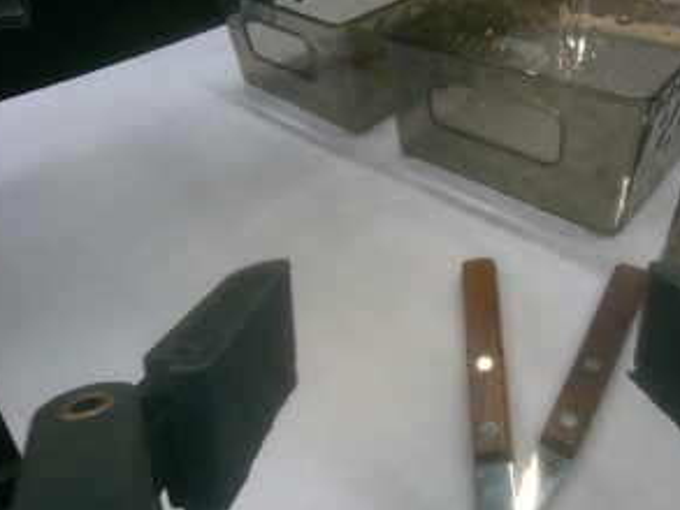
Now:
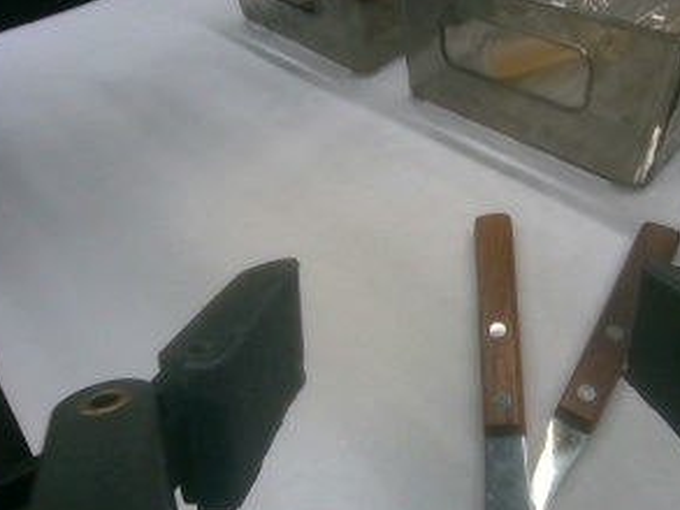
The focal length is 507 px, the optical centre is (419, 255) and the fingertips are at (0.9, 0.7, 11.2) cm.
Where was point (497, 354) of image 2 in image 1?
[485, 386]
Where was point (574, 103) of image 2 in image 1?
[549, 158]
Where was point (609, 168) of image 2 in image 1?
[584, 215]
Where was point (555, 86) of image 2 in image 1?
[532, 143]
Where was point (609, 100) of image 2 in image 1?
[580, 155]
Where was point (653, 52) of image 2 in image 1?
[617, 113]
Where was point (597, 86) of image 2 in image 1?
[569, 143]
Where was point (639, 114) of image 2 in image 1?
[608, 168]
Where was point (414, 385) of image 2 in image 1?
[405, 419]
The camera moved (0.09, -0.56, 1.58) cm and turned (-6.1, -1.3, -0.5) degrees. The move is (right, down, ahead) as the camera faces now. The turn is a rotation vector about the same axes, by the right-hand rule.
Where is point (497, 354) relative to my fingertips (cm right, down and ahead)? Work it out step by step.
Same point in image 1: (485, 386)
Lens distortion: small
Corrected for the turn = (485, 386) rotated by (6.1, 1.3, 0.5) degrees = (494, 331)
Disparity in y = 331 − 354 = -23 px
Pixels from centre = 331 − 255 = 76 px
Depth = (focal length × move down − pixels from centre × move ahead) ÷ disparity = (507 × (-0.56) − 76 × 1.58) ÷ (-23) = (-283.92 − 120.08) ÷ (-23) = -404 ÷ (-23) = 17.6 cm
Right of the camera = (x − centre x) × depth ÷ focal length = (497 − 419) × 17.6 ÷ 507 = 2.7 cm
Down from the camera = (y − centre y) × depth ÷ focal length = (354 − 255) × 17.6 ÷ 507 = 3.4 cm
From the fingertips = (right, down, depth) − fingertips = (2.7, 3.4, 17.6) − (0.9, 0.7, 11.2) = (1.8, 2.7, 6.4) cm
Between the fingers? no
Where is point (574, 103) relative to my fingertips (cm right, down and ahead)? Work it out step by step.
Same point in image 1: (549, 158)
Lens distortion: small
Corrected for the turn = (549, 158) rotated by (6.1, 1.3, 0.5) degrees = (566, 101)
Disparity in x = 566 − 574 = -8 px, too small to triangulate
Estimated depth ≈ 22.8 cm
Right of the camera = (x − centre x) × depth ÷ focal length = (574 − 419) × 22.8 ÷ 507 = 7.0 cm
Down from the camera = (y − centre y) × depth ÷ focal length = (103 − 255) × 22.8 ÷ 507 = -6.8 cm
From the fingertips = (right, down, depth) − fingertips = (7.0, -6.8, 22.8) − (0.9, 0.7, 11.2) = (6.1, -7.5, 11.6) cm
Between the fingers? no
